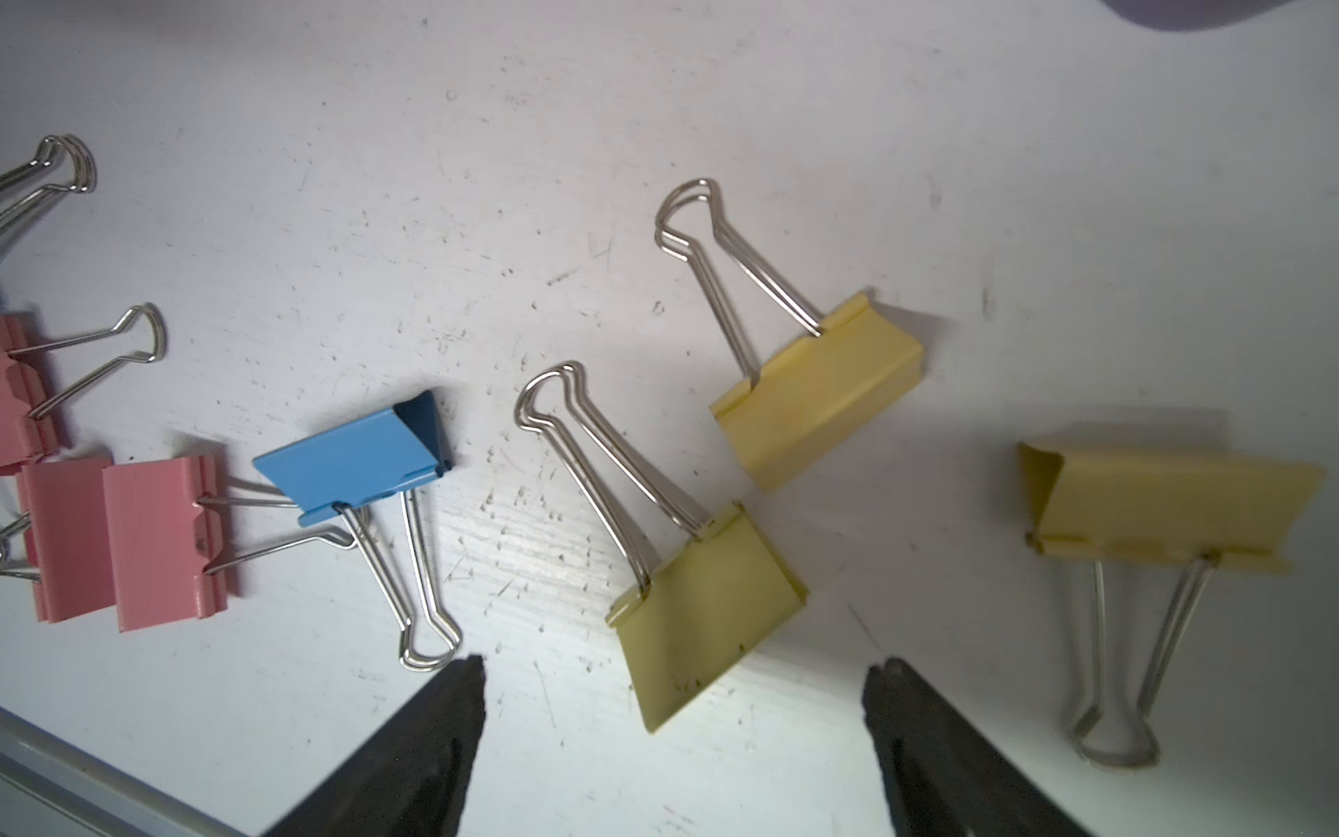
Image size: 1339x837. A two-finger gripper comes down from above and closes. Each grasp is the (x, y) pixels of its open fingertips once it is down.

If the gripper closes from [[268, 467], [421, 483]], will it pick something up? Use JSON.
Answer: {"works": false, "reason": "finger_hits_object"}

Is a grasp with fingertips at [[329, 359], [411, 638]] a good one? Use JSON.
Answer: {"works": true}

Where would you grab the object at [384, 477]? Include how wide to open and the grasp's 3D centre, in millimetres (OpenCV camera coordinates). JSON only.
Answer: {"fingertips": [[255, 450], [496, 458]], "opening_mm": 88, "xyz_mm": [-97, 12, 152]}

